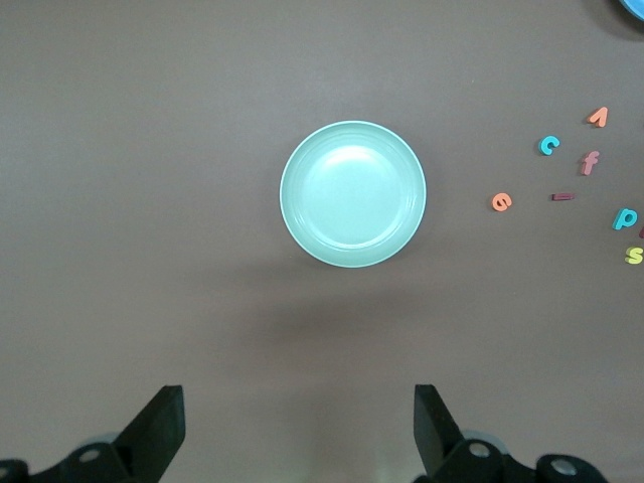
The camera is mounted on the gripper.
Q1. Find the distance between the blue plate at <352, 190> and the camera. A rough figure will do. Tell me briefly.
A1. Somewhere near 54 cm.

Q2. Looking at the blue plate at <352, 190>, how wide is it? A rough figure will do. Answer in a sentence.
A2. I'd estimate 20 cm.

